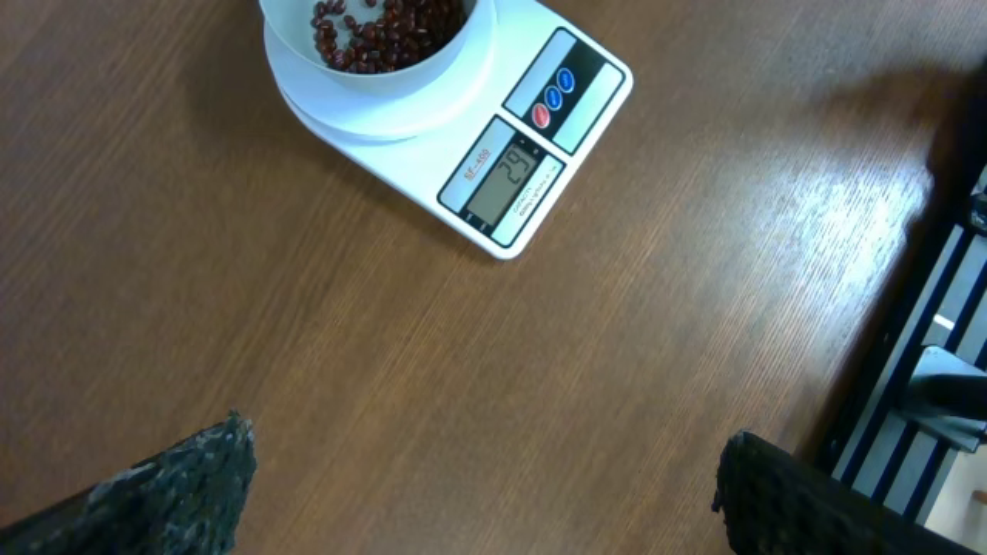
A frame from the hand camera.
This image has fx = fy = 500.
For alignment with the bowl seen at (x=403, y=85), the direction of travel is left.
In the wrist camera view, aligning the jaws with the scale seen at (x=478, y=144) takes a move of 0.4 in left and 0.4 in up.
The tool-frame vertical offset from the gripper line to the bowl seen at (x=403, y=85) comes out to 1.8 in up.
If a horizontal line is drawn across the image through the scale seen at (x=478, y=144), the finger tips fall below it.
